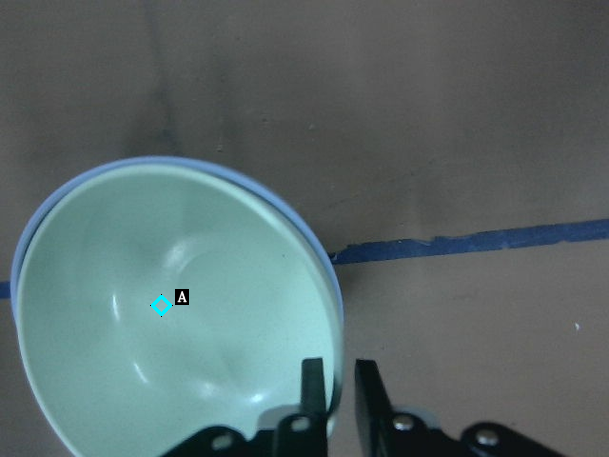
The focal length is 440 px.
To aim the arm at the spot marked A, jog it 8 cm to the left and 2 cm up.
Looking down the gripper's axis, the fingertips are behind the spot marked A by 6 cm.
